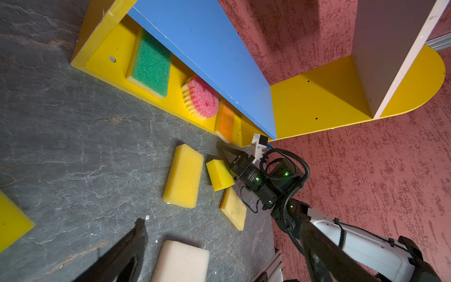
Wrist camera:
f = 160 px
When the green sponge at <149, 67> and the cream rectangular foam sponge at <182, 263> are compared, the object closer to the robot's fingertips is the cream rectangular foam sponge.
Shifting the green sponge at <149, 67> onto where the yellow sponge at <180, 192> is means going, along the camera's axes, 5.4 cm to the right, 22.1 cm down and 1.5 cm forward.
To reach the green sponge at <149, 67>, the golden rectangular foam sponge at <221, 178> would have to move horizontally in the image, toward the left.
